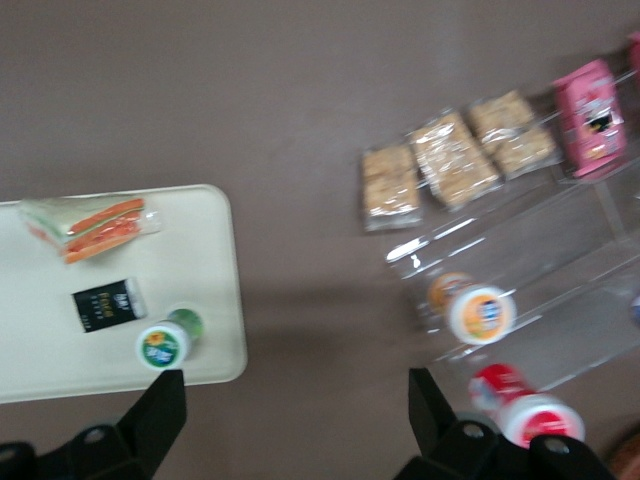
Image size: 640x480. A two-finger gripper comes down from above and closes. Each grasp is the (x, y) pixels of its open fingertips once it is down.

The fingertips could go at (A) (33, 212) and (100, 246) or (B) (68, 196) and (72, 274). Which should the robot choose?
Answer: B

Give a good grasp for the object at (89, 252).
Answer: [[58, 264], [75, 194]]

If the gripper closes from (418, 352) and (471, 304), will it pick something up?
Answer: No

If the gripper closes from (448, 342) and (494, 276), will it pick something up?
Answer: Yes

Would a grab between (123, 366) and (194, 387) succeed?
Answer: No

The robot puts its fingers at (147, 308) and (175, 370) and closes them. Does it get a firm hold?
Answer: Yes

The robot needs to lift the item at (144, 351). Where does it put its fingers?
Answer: [[149, 315], [192, 360]]

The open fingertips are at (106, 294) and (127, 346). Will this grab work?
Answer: No

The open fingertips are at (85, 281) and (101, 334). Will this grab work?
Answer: Yes

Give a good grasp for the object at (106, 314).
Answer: [[104, 275], [122, 329]]

